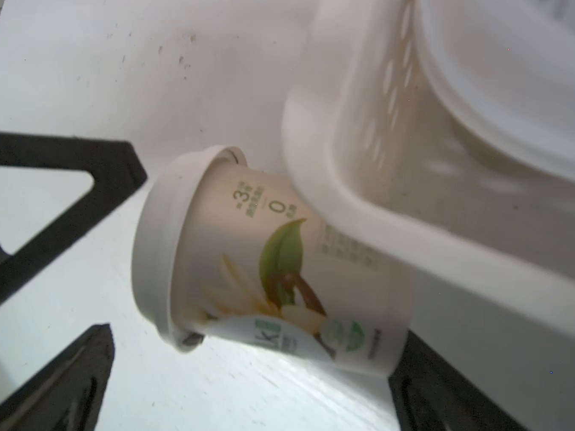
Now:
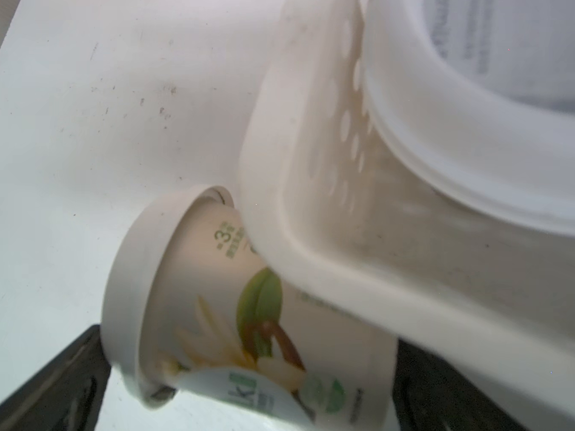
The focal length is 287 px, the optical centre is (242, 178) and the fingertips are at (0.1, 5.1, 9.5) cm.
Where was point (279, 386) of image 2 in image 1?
[302, 330]
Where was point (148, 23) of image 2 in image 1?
out of view
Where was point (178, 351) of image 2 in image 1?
[206, 303]
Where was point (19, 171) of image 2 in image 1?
[39, 121]
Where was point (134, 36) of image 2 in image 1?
out of view
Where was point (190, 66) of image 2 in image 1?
[211, 11]
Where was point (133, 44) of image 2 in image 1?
out of view
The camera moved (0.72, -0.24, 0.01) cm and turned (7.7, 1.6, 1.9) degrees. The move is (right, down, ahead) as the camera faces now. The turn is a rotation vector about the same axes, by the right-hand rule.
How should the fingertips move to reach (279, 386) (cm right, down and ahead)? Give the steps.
Match in image 1: (302, 330)
Lens distortion: small
Without the rotation = (302, 330) rotated by (-7.7, -1.6, -1.9) degrees = (305, 380)
Disparity in x = 305 − 279 = 26 px
Pixels from centre = 305 − 242 = 63 px
Depth = (focal length × move right − pixels from centre × move ahead) / disparity = (287 × 0.72 − 63 × 0.01) / 26 = (206.64 − 0.63) / 26 = 206.01 / 26 = 7.9 cm
Right of the camera ≈ 1.0 cm
Down from the camera ≈ 5.4 cm
Offset = (right, down, depth) − fingertips = (1.0, 5.4, 7.9) − (0.1, 5.1, 9.5) = (0.9, 0.3, -1.6) cm
Is that point where the fingertips would close? yes
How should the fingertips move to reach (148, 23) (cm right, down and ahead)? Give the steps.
Match in image 1: out of view, so can't triangulate
Depth by eye ≈ 22.0 cm
Right of the camera ≈ -7.2 cm
Down from the camera ≈ -11.1 cm
Offset = (right, down, depth) − fingertips = (-7.2, -11.1, 22.0) − (0.1, 5.1, 9.5) = (-7.3, -16.2, 12.5) cm
Is that point where the fingertips would close? no
